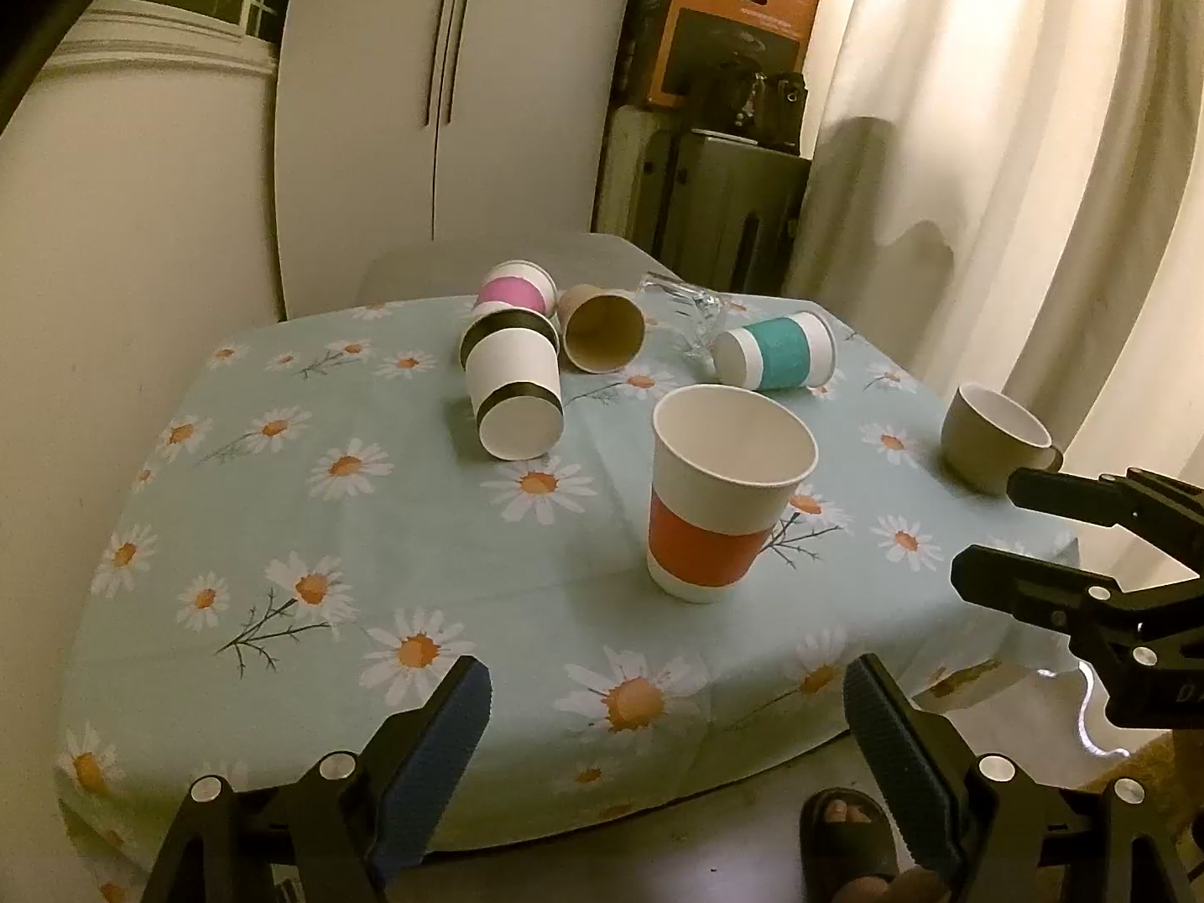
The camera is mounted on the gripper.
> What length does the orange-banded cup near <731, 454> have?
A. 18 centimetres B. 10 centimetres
B.
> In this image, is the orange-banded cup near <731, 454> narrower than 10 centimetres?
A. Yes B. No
A.
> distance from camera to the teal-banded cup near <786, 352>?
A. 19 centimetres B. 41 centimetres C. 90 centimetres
B.
